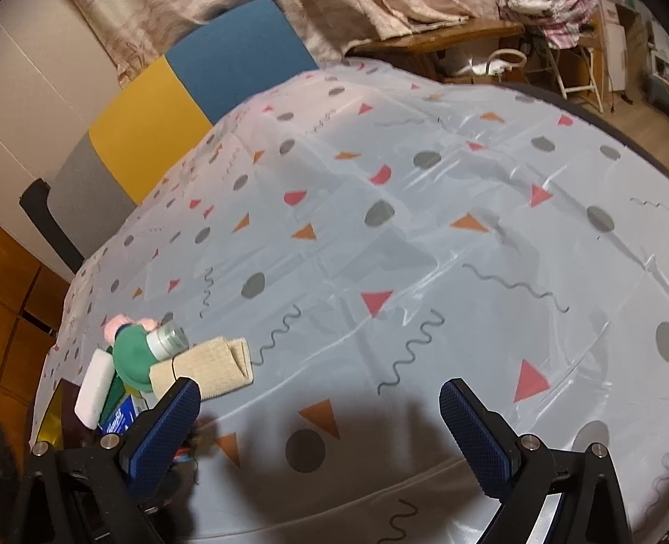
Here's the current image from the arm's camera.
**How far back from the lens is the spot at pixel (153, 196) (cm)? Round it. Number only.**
76

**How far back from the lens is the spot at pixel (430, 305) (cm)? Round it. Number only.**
19

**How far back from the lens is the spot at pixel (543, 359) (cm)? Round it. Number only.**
14

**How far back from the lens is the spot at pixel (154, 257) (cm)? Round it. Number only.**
45

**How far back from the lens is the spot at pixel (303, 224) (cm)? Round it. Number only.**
30

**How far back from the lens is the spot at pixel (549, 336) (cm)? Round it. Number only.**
14

